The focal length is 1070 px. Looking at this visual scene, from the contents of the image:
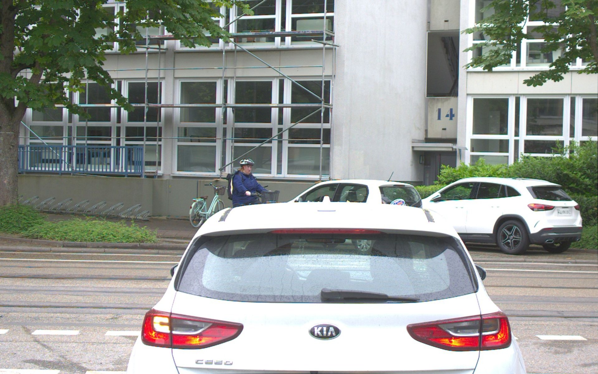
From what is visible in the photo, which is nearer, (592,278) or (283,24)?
(592,278)

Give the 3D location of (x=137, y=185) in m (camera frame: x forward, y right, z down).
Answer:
(30.94, -4.61, 0.06)

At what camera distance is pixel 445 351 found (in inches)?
166

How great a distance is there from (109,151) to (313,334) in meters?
27.8

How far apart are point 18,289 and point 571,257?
39.4 ft

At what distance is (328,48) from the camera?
99.3 ft

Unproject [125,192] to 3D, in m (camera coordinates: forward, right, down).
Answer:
(31.09, -5.00, 0.26)

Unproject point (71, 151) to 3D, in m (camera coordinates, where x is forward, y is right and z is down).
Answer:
(32.03, -6.78, -0.96)

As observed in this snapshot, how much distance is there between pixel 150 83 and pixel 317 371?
32.2 meters

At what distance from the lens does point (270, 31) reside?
3184 centimetres

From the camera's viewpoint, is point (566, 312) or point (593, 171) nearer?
point (566, 312)

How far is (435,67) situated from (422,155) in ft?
10.9

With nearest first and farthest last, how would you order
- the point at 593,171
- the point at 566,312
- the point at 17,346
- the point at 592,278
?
the point at 17,346
the point at 566,312
the point at 592,278
the point at 593,171

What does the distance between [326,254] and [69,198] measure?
92.8 ft

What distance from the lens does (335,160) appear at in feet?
100

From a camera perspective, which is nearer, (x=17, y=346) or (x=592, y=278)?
(x=17, y=346)

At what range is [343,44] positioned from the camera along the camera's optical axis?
30.0m

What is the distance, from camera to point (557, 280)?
16.2 metres

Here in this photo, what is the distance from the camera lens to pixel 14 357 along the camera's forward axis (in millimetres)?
9105

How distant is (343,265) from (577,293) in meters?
11.0

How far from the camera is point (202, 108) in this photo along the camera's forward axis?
33263mm

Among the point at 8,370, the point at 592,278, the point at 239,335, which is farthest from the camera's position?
the point at 592,278

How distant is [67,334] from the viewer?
1029cm
